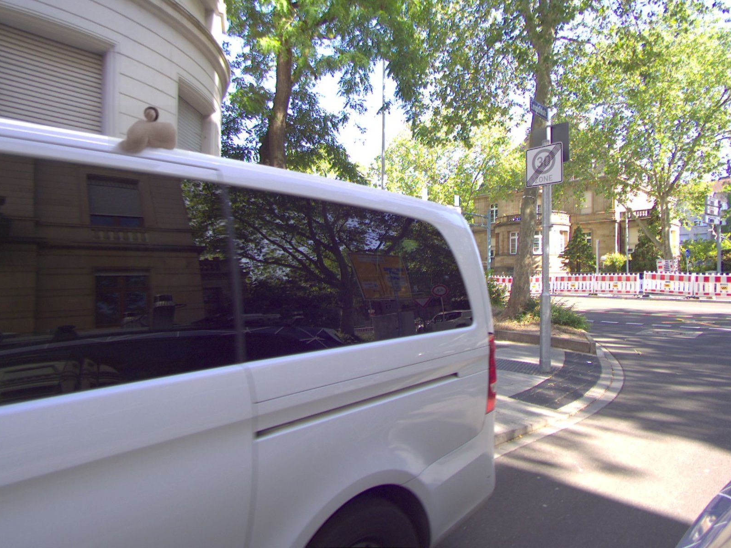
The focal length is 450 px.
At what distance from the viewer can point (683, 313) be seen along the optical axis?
49.5 ft

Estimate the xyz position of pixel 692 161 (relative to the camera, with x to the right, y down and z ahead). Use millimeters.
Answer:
(23738, -7860, 32650)

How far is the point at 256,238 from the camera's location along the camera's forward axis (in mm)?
1413

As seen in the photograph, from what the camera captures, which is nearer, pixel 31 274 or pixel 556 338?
pixel 31 274

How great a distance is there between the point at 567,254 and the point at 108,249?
45002 millimetres

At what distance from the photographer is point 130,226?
1.20m

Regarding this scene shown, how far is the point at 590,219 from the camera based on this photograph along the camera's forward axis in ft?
150

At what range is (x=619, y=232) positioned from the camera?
44.0 metres

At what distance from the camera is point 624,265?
135 ft

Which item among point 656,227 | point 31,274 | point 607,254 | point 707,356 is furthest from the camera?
point 607,254

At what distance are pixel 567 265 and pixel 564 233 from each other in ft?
21.5

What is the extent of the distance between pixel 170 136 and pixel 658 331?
1277cm

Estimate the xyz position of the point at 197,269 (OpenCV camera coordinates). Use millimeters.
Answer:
(-467, -12, 1262)

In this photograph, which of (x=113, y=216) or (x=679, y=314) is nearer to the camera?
(x=113, y=216)

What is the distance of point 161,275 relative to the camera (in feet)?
4.14

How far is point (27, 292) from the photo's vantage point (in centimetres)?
102

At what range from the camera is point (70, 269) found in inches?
42.8

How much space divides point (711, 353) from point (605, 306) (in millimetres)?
10202

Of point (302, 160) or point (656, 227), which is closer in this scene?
point (302, 160)

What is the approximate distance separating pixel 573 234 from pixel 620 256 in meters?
6.44

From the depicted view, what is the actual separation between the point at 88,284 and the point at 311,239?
0.67m

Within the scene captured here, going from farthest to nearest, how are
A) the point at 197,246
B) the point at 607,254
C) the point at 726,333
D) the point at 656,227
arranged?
the point at 607,254
the point at 656,227
the point at 726,333
the point at 197,246

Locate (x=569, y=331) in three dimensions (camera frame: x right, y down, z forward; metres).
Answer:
(4.33, 1.16, 9.58)
